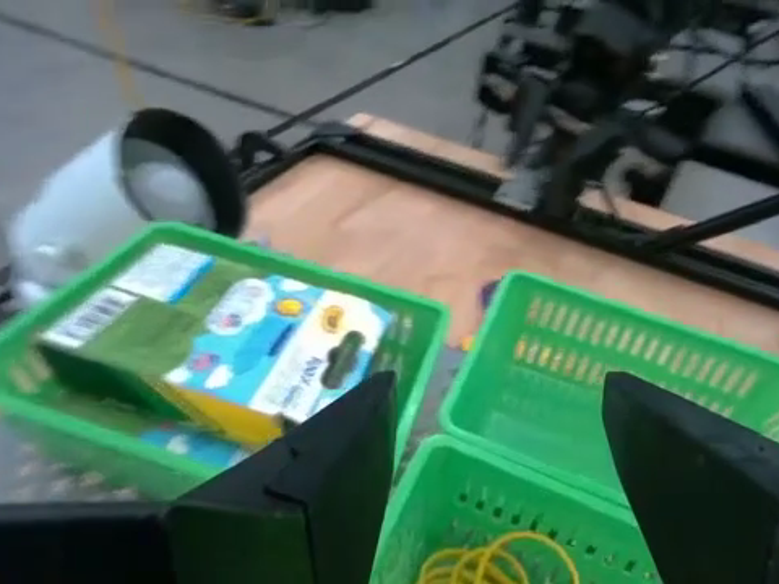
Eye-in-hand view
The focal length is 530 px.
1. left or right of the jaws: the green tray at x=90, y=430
Left.
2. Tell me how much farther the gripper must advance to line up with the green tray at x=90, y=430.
43 mm.
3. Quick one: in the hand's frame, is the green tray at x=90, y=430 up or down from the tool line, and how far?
Down 41 mm.
